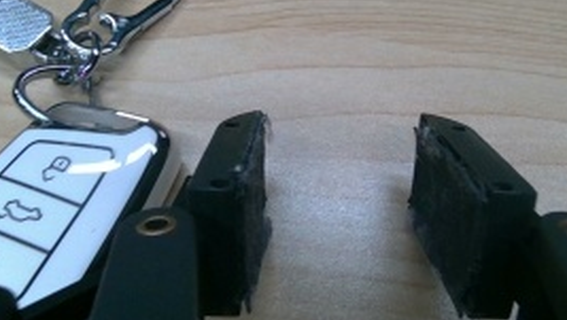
Depth of the fob from the viewer? Use centimetres. Not visible? Then just say "unknown".
9.3
Tell me the distance from the viewpoint to point column 173, row 172. Use centimetres.
10.5
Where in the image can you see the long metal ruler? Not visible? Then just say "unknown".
unknown
